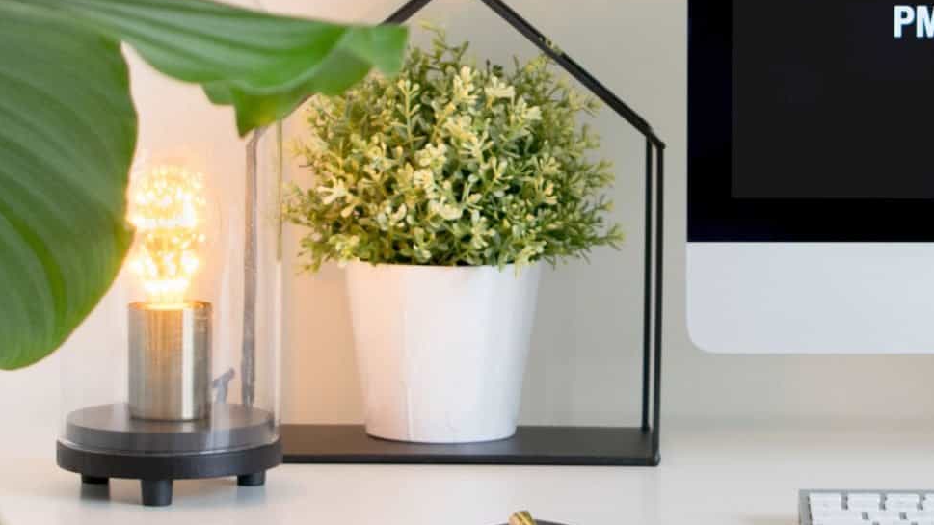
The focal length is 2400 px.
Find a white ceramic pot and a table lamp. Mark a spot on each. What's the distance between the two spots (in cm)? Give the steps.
White ceramic pot: at (442, 348), depth ≈ 142.8 cm
Table lamp: at (187, 296), depth ≈ 138.1 cm
Offset across the image ≈ 14.7 cm
Depth offset = 142.8 - 138.1 = 4.7 cm
Total distance = √(offset across the image² + depth offset²) = √(14.7² + 4.7²) = 15.4 cm
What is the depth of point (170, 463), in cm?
130.2
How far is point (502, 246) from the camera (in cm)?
142.1
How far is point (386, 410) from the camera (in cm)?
145.3
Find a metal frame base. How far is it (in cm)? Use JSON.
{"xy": [471, 454], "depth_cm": 141.7}
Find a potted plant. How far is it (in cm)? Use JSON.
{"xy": [449, 229], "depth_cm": 141.4}
